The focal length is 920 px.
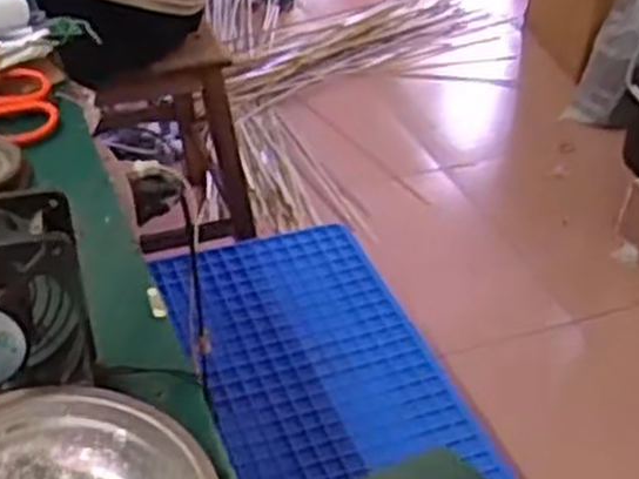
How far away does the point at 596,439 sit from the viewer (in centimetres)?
152.0

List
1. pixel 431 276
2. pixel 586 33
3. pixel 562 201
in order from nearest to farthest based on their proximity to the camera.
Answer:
pixel 431 276, pixel 562 201, pixel 586 33

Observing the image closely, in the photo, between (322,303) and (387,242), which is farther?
(387,242)

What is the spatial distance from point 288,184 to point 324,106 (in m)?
0.354

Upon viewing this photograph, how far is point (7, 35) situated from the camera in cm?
73.8

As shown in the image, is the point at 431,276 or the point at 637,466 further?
the point at 431,276

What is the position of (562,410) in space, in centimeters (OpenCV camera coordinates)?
(40.1, 28.5, 155.0)

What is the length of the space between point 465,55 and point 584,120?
1.385 ft

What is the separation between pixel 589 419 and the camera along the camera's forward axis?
1545 millimetres

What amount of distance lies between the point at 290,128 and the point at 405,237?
41.5 centimetres

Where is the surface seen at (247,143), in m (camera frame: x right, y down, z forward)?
(-0.159, -0.208, 2.019)

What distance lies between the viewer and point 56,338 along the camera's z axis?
0.486 m

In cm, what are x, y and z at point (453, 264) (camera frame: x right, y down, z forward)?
(25.6, 5.0, 179.1)

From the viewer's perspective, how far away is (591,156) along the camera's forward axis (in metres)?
2.068

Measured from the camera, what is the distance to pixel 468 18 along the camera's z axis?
8.464ft

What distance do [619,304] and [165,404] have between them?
1.359 meters

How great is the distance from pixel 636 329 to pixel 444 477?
4.801ft

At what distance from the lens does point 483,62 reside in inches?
95.53

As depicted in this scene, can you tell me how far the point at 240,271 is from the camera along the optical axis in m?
1.284

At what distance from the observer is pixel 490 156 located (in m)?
2.072

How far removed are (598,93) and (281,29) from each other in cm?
80.4

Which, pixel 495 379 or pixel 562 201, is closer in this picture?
pixel 495 379

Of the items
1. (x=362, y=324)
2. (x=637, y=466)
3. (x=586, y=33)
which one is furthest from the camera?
(x=586, y=33)
